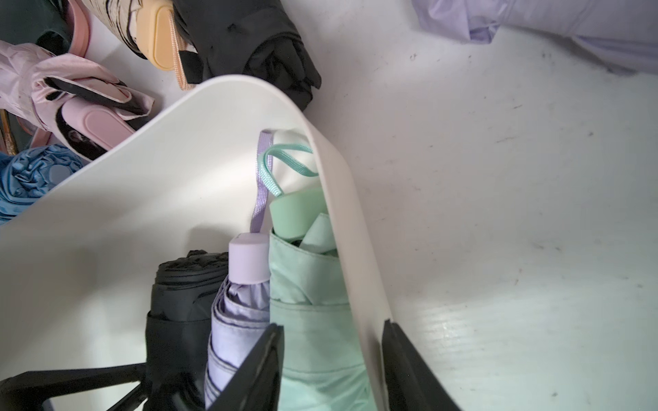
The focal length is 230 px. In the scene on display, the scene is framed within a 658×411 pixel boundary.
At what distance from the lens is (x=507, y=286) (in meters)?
0.130

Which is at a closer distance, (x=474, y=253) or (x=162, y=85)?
(x=474, y=253)

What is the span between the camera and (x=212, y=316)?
12.8 cm

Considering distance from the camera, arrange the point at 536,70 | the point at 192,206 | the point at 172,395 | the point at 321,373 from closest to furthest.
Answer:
the point at 321,373 → the point at 536,70 → the point at 172,395 → the point at 192,206

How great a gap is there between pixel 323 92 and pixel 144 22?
0.160 metres

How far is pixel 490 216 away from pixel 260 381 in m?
0.137

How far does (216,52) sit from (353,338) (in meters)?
0.162

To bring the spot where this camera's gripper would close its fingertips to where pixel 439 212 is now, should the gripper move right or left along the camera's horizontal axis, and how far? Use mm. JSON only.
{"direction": "right", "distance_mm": 67}

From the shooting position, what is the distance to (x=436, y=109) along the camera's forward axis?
0.462 feet

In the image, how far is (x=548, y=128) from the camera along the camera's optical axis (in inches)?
4.82

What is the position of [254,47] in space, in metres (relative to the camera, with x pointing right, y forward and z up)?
(-0.041, 0.124, 0.079)

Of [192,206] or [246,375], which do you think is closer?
[246,375]

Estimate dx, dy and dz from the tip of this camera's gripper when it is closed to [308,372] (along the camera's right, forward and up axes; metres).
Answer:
(-0.010, 0.006, -0.019)

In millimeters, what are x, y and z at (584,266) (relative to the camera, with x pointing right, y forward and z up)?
(131, 118, -30)

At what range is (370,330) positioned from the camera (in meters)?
0.084

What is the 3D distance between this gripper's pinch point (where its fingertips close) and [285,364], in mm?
27

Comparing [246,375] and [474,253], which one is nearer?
[246,375]

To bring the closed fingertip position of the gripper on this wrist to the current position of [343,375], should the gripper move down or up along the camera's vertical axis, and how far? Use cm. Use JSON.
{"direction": "down", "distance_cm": 2.0}

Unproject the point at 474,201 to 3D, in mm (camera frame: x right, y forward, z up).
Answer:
(85, 135, 1)

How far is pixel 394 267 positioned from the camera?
15.1 cm

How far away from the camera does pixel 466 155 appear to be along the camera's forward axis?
13.6 centimetres

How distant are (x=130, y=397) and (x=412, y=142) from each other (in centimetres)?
24.5

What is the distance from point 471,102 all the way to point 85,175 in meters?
0.234

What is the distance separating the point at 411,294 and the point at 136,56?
33.7cm

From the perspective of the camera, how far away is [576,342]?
12.0 centimetres

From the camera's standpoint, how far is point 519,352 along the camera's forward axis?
12.9 centimetres

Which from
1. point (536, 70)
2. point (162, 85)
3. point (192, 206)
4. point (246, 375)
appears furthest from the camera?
point (162, 85)
